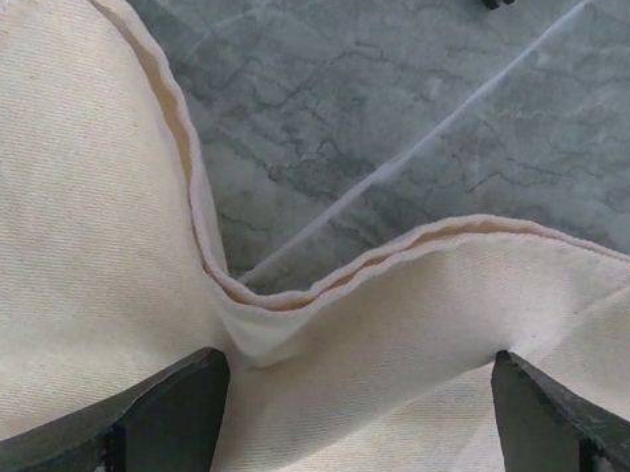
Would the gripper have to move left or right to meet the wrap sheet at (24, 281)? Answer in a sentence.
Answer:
To line up with the wrap sheet, the gripper must shift left.
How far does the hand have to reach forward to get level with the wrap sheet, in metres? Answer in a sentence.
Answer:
The along-axis distance from the fingertips to the wrap sheet works out to 0.006 metres.
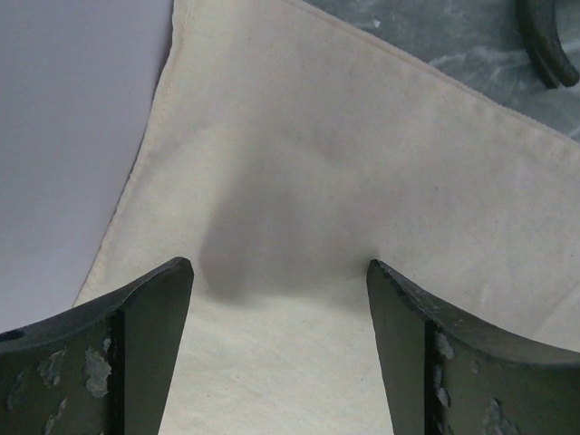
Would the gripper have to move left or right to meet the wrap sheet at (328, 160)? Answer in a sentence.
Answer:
To line up with the wrap sheet, the gripper must shift right.
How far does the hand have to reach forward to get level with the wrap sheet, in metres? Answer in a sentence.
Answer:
The along-axis distance from the fingertips to the wrap sheet works out to 0.030 metres.
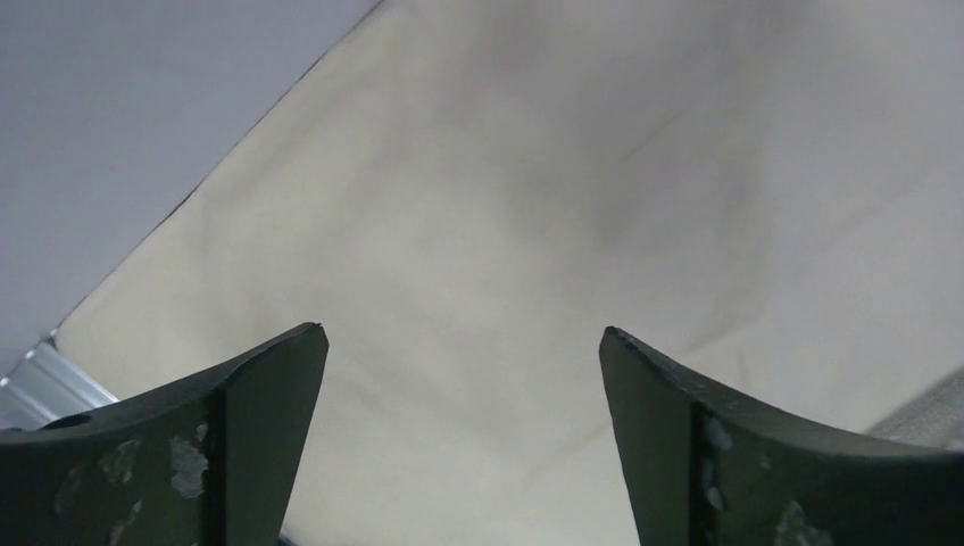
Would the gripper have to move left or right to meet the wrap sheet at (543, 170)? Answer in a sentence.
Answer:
To line up with the wrap sheet, the gripper must shift right.
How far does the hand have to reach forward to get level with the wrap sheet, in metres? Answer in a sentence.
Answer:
The along-axis distance from the fingertips to the wrap sheet works out to 0.162 metres.
